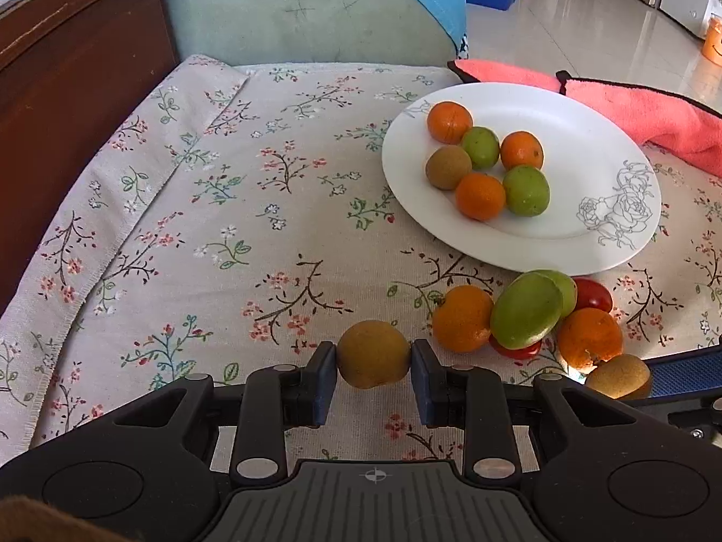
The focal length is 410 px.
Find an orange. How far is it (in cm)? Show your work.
Location: (462, 320)
Opposite edges: (458, 353), (465, 285)
Span in pixels = sqrt((465 - 458)**2 + (353 - 285)**2) = 68 px
Actual span ~ 3.2 cm
Distance from the camera = focal length * actual span / span in pixels = 410 * 3.2 / 68 = 19.3 cm
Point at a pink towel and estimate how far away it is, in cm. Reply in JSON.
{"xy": [678, 124], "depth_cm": 28.0}
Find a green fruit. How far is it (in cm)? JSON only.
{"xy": [528, 308], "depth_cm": 16.0}
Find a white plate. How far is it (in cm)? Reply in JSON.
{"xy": [600, 217], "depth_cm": 24.1}
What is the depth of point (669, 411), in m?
0.104
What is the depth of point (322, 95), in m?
0.361
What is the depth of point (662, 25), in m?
1.771
